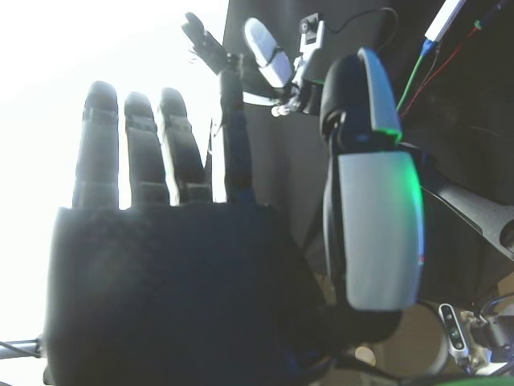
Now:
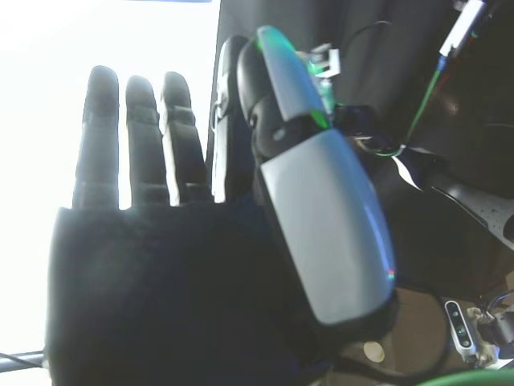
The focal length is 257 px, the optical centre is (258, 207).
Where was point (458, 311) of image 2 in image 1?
[451, 314]
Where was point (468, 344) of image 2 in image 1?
[461, 346]
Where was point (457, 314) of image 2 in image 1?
[451, 316]
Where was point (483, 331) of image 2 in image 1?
[475, 334]
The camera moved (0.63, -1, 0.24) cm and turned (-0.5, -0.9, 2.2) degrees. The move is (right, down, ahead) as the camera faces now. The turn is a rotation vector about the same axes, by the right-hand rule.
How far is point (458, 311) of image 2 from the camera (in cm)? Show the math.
In image 1: (451, 314)
Lens distortion: too large to triangulate
Depth ≈ 40.4 cm
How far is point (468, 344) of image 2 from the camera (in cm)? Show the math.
In image 1: (461, 346)
Lens distortion: too large to triangulate
Depth ≈ 37.6 cm
